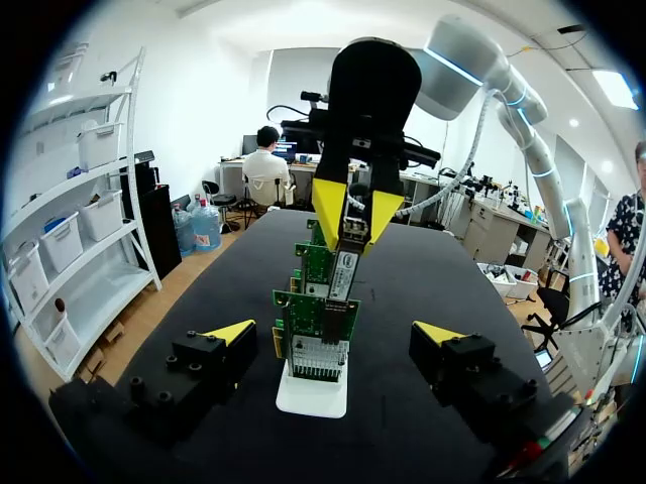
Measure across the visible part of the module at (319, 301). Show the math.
True span ≈ 6.5 cm
Endpoints: (273, 291), (358, 310)
Span in the image = sqrt((358 - 273)^2 + (310 - 291)^2) = 87 px
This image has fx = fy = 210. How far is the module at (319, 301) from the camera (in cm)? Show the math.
Distance from the camera = focal length * true span / span in the image = 210 * 6.5 / 87 = 15.7 cm
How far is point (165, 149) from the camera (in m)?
1.472
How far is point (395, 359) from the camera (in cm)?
26.1
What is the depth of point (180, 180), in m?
1.827
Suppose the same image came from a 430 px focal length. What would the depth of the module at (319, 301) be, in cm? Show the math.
Distance from the camera = focal length * true span / span in the image = 430 * 6.5 / 87 = 32.1 cm
